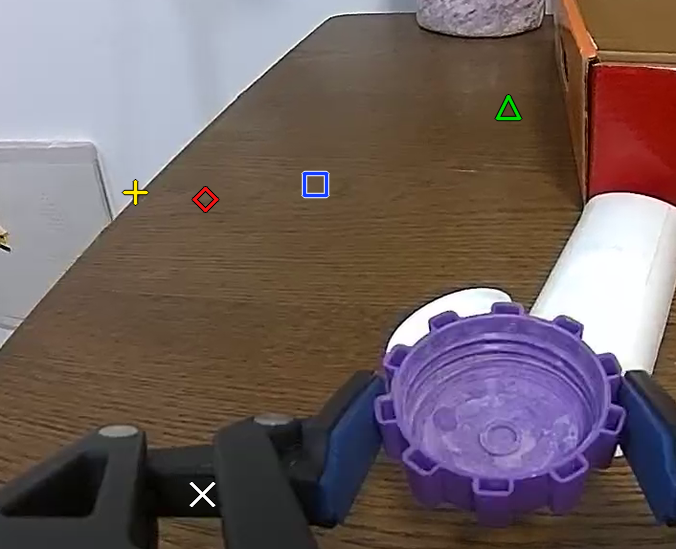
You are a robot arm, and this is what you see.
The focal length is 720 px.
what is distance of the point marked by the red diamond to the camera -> Roughly 361 mm.
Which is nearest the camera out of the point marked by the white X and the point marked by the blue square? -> Closer: the point marked by the white X
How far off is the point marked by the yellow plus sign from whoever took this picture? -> Approximately 900 mm.
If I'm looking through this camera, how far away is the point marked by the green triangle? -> Around 416 mm.
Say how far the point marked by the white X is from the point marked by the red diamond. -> 271 mm
